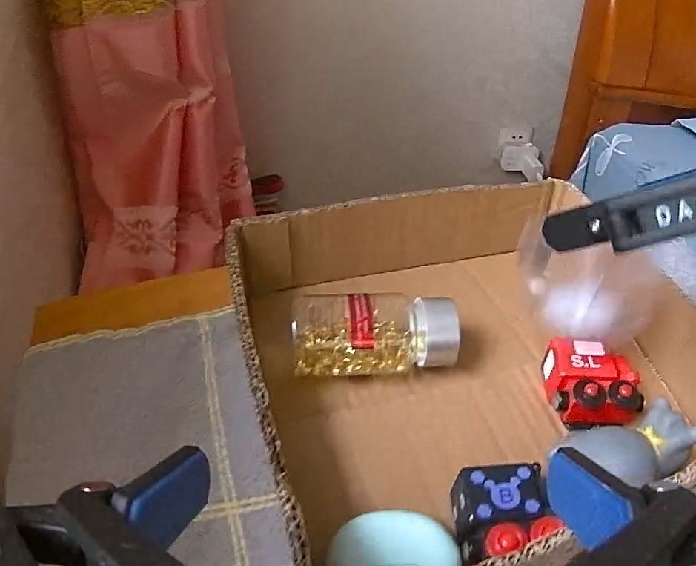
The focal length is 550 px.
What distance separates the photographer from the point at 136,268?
67.4 cm

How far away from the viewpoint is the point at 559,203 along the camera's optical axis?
39.8 cm

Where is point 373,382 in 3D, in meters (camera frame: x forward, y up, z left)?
(0.313, -0.057, -0.015)

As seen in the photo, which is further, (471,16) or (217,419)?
(471,16)

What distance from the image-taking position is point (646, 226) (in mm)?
191

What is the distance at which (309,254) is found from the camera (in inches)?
14.49

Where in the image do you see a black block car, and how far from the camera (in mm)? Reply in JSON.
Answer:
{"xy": [497, 496], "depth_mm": 227}

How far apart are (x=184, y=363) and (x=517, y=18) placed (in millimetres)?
996

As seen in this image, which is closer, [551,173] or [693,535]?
[693,535]

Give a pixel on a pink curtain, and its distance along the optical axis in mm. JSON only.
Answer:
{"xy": [149, 122], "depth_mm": 655}

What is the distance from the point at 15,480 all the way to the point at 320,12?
898 millimetres

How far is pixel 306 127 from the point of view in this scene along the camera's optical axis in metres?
1.053

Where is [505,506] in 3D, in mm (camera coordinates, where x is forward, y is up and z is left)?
(223, -98, -69)

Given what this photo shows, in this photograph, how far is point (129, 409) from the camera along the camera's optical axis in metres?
0.306

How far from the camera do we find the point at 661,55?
0.890 meters

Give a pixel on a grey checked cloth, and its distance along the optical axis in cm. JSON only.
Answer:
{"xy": [127, 418], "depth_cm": 30.2}

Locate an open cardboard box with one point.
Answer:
[256, 344]

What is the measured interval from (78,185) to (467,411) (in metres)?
0.650

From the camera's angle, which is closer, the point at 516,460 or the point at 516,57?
the point at 516,460

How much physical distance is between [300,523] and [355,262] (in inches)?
8.95

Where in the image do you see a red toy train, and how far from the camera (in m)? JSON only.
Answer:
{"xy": [590, 381], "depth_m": 0.275}

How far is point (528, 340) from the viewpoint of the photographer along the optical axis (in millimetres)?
345
